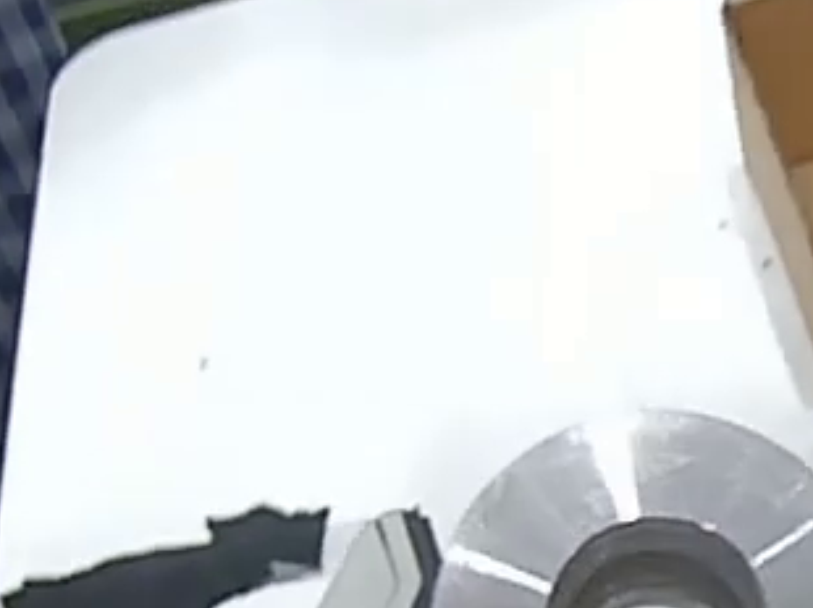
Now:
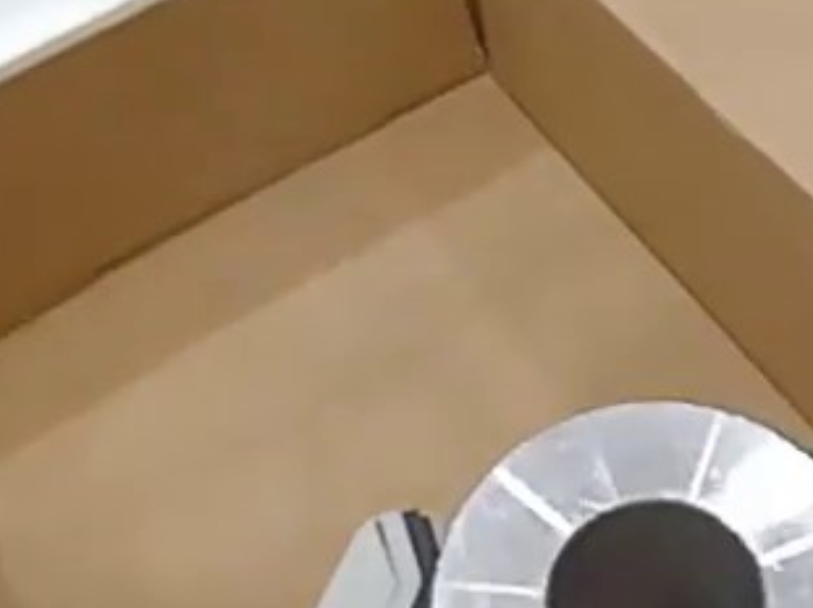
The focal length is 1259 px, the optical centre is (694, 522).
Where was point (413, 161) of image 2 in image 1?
out of view
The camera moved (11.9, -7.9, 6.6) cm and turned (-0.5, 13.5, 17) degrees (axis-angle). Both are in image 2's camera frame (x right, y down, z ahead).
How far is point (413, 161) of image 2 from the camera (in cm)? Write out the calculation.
Same point in image 1: out of view, so can't triangulate
Depth ≈ 36.2 cm
